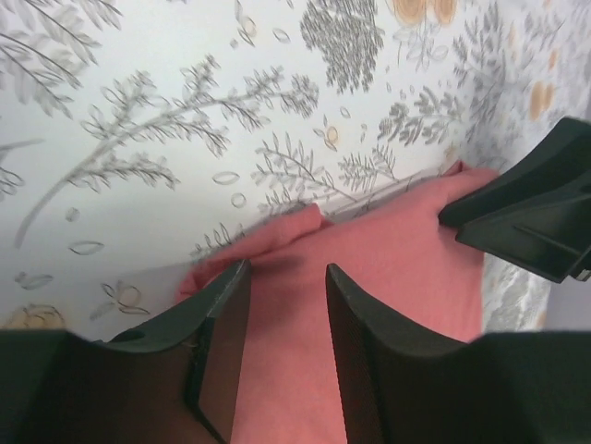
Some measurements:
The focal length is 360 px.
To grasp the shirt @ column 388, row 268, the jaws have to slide right.
